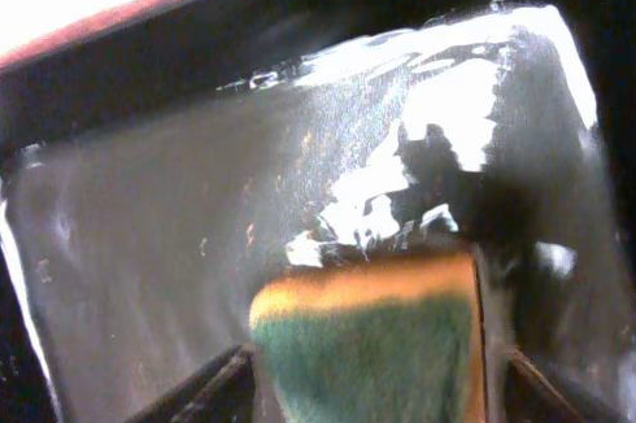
Which direction, left or right, aligns the end effector with the black tray seen at column 161, row 216?
Answer:
left
Give the along-axis distance from the fingertip plane to the black tray seen at column 161, row 216. I need it in inches.
Answer:
1.5 inches
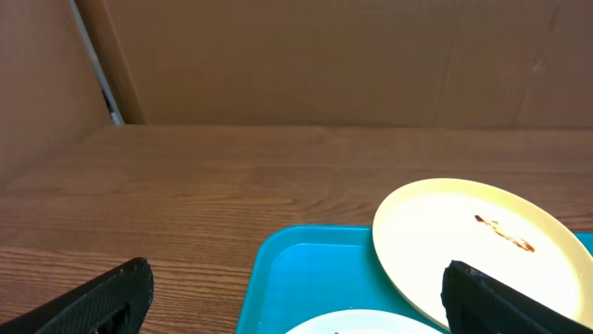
Which direction, left or right, aligns the end effector with the yellow-green plate seen at column 463, row 232?
Answer:
right
Give the along-axis distance from the fingertip plane to the tray seen at column 306, row 269. I need it in inches.
Answer:
5.8 inches
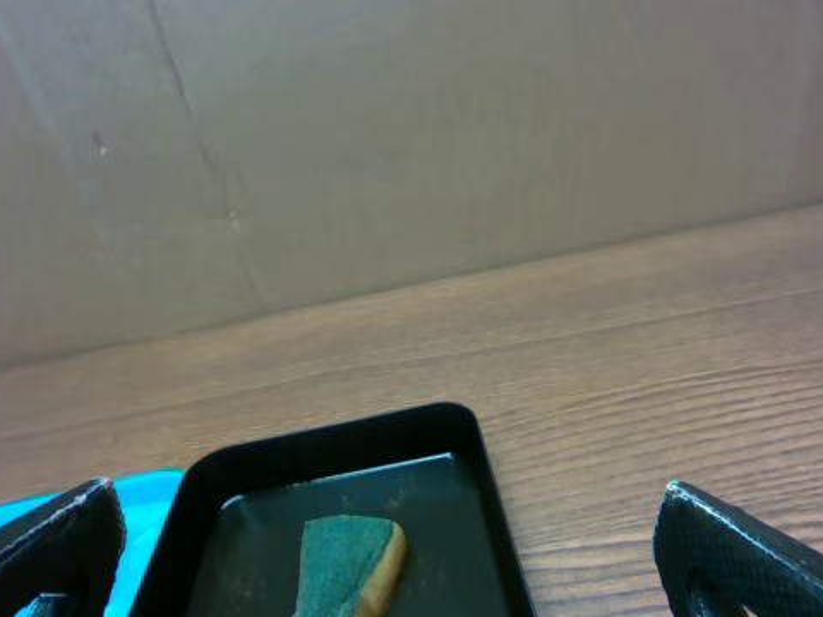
Which direction, left or right, aligns the end effector with the sponge?
Answer:
left
Give the along-axis distance from the fingertip plane to the sponge. I need it in inches.
Answer:
5.0 inches
